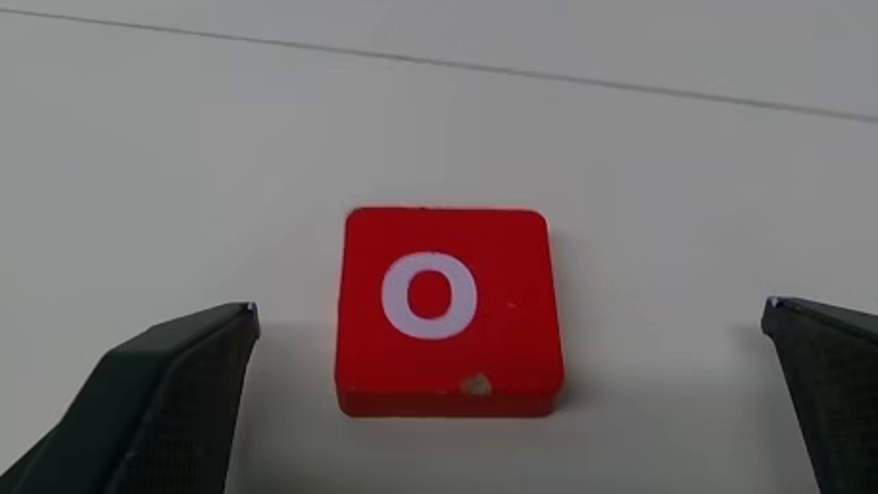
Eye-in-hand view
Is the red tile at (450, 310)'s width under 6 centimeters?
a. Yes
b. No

a. Yes

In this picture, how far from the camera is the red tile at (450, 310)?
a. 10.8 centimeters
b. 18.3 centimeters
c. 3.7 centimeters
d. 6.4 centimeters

a. 10.8 centimeters

